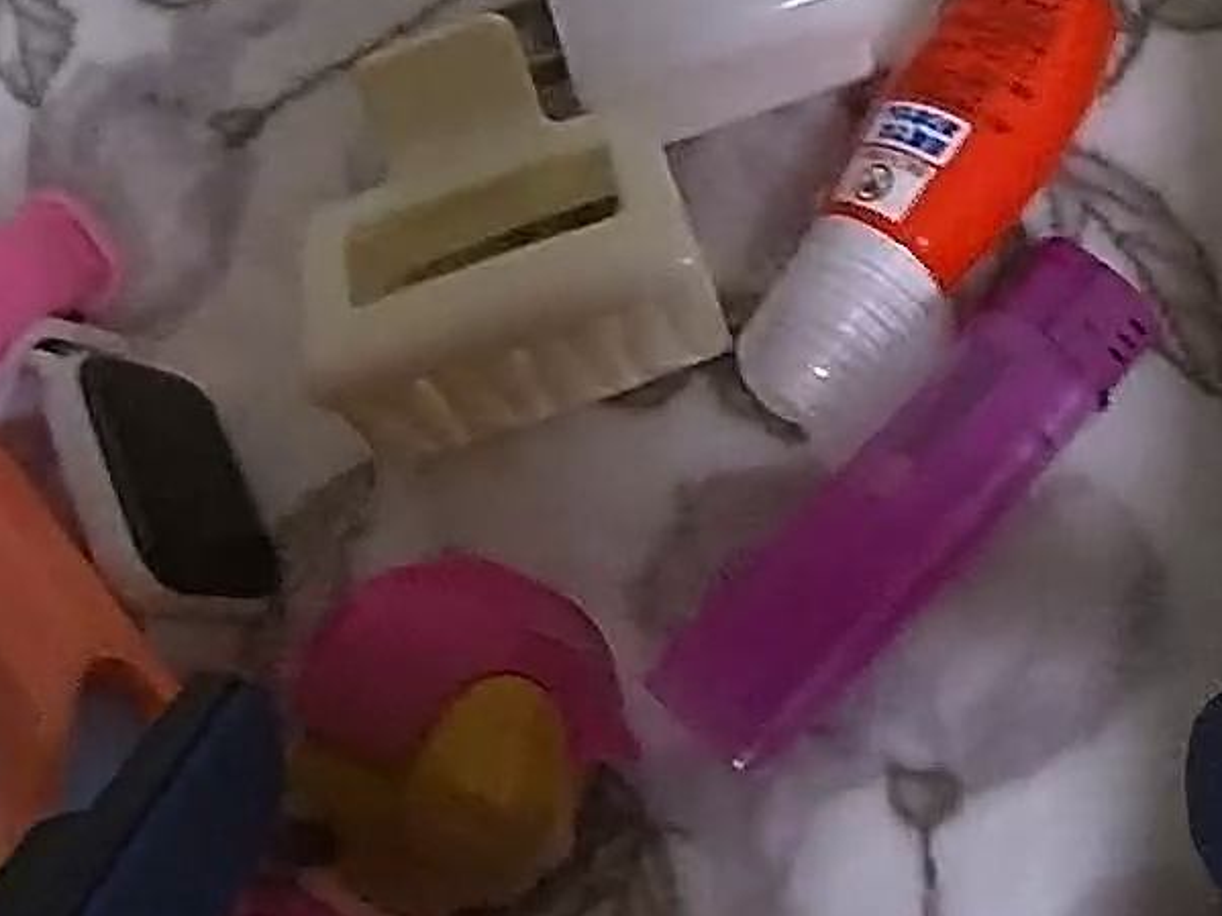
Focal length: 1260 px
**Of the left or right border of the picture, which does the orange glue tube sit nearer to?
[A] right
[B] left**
[A] right

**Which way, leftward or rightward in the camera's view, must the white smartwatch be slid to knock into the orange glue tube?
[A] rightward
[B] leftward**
[A] rightward

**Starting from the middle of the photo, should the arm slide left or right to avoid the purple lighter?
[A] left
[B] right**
[A] left

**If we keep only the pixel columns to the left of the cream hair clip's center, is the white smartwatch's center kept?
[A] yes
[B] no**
[A] yes

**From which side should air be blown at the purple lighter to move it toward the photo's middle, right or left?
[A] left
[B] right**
[B] right

